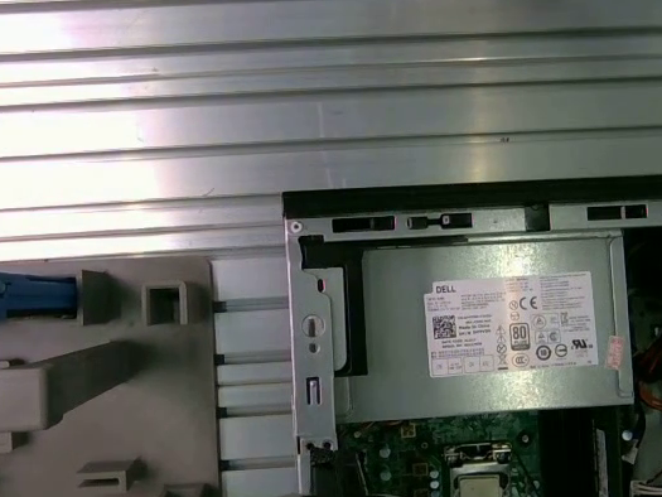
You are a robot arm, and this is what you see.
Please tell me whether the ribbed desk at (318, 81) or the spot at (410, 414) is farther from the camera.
ribbed desk at (318, 81)
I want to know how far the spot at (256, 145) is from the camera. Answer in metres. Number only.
0.384
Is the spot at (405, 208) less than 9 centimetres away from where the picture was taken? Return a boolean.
False
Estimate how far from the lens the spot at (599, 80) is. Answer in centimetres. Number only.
41.0
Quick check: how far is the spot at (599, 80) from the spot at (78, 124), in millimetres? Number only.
408
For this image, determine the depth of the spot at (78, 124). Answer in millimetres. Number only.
375
